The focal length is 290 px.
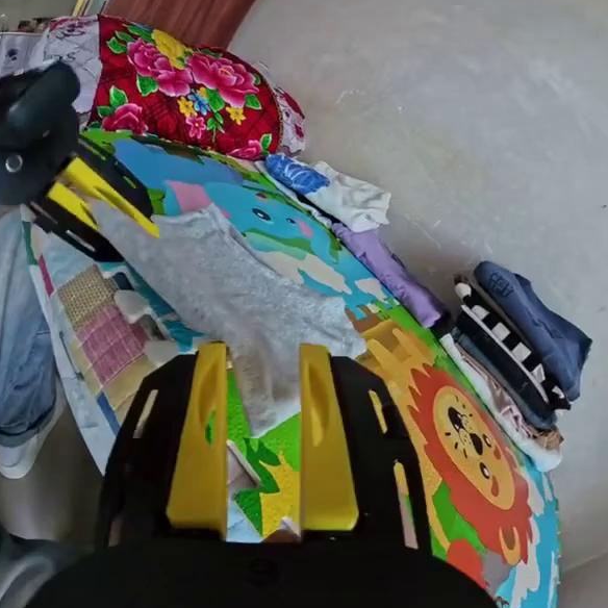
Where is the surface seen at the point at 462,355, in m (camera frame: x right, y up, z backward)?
(0.443, -0.128, -0.748)

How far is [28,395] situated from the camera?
0.41m

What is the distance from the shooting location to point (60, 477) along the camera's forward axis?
482 mm

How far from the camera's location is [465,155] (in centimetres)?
96.6

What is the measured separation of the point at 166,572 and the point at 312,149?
145.9 cm

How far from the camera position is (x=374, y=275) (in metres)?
0.86

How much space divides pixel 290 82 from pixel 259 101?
0.40 m

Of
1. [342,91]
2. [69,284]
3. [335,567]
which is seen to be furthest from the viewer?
[342,91]

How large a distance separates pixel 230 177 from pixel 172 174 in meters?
0.22

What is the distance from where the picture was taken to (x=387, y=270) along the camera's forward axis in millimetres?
853

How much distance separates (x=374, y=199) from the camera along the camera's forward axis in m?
1.00

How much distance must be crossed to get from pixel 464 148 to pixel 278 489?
1.23 m

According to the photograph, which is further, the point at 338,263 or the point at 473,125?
the point at 473,125

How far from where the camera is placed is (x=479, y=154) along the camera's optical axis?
36.93 inches

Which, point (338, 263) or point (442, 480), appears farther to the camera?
point (338, 263)

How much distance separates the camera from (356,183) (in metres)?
1.03

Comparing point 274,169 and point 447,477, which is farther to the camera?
point 274,169

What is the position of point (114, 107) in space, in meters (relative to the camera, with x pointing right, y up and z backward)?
(-0.461, 0.532, -0.570)

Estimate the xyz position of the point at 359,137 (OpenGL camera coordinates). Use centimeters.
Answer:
(25.2, 71.1, -116.2)

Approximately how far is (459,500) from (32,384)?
81.0cm

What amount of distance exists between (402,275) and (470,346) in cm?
30.1

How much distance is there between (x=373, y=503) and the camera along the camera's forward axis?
5.8 cm

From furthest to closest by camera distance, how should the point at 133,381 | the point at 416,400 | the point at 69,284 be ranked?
the point at 416,400 → the point at 69,284 → the point at 133,381
